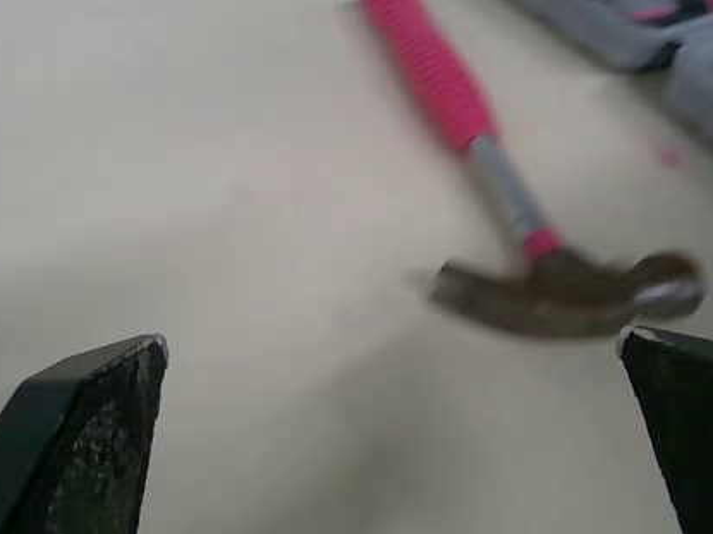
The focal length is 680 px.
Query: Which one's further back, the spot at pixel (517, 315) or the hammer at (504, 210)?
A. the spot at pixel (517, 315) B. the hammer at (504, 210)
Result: B
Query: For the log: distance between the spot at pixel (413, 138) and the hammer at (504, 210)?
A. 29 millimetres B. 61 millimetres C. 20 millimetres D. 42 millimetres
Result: D
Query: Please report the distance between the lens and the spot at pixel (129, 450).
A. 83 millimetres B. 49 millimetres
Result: A
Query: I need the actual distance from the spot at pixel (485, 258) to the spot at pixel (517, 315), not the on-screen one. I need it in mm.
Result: 24 millimetres
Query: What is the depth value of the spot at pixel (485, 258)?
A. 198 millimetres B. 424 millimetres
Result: A
